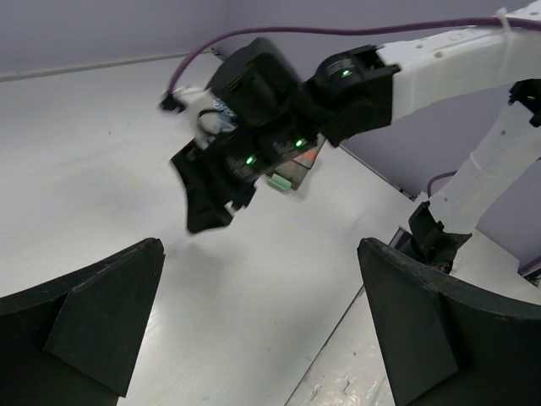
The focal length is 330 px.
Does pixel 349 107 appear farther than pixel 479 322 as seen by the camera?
Yes

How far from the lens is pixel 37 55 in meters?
0.633

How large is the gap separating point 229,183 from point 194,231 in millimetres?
99

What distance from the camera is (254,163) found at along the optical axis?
36.3 cm

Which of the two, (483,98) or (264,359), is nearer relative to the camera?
(264,359)

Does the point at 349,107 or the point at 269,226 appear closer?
the point at 349,107

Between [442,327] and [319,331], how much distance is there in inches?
16.52

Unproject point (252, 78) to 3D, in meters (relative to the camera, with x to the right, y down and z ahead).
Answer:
(-0.019, -0.117, 0.298)

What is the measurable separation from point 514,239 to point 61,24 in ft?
3.474

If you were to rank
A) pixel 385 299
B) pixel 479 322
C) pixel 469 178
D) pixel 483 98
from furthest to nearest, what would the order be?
1. pixel 483 98
2. pixel 469 178
3. pixel 385 299
4. pixel 479 322

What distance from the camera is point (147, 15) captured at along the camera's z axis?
2.486 feet

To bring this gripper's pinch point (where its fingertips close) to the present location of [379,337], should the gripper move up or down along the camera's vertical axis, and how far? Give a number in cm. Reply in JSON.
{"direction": "down", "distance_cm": 3.4}

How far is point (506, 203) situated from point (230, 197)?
0.667 meters

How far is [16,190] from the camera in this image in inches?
17.55

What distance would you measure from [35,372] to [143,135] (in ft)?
1.956

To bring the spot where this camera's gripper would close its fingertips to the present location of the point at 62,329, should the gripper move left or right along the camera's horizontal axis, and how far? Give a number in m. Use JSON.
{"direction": "left", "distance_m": 0.046}

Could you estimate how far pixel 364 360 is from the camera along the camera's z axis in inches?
18.19

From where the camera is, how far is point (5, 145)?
489 mm

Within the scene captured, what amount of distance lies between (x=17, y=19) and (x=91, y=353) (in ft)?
2.367

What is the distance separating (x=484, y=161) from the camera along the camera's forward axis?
42.4 cm

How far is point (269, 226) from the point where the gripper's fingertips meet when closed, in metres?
0.424

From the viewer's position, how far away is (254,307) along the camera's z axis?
45.9 cm

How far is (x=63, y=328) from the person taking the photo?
0.081 metres

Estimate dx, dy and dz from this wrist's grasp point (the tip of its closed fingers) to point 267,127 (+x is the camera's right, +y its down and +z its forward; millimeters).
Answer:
(0, -98, 188)

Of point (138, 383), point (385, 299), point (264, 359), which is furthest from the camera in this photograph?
point (264, 359)

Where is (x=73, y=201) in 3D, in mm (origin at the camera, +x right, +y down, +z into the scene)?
(-283, -9, 467)

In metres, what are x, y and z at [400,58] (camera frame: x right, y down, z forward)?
(0.119, -0.139, 0.307)
